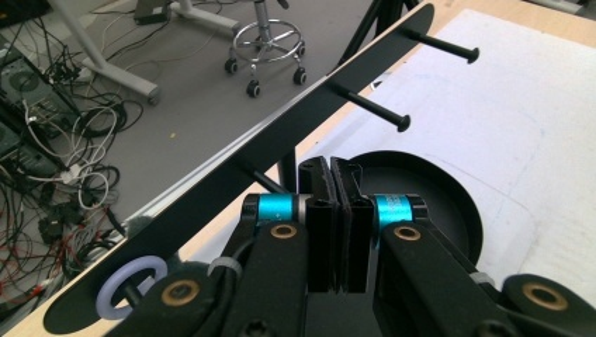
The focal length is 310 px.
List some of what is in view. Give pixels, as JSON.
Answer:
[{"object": "white ring", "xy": [132, 280]}]

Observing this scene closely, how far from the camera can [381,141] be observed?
0.37 metres

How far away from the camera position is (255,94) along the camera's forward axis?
1.37m

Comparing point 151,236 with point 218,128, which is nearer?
point 151,236

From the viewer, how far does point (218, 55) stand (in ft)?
5.15

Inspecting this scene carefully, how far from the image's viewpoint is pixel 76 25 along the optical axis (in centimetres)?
128.4

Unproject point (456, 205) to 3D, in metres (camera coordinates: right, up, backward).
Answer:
(0.162, -0.038, -0.312)

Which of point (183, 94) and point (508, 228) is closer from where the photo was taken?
point (508, 228)

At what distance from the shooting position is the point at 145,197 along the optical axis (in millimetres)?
1122

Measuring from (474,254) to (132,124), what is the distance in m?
1.40

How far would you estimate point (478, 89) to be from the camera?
41.2 centimetres

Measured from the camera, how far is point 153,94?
4.418ft

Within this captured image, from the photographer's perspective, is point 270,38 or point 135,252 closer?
point 135,252

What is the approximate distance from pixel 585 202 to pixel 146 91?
1449mm

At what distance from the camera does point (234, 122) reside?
1301 mm

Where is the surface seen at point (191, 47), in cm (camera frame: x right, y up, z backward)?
(-56.9, 65.1, -162.7)

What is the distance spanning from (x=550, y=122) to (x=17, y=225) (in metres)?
1.49

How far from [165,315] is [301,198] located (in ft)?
0.15
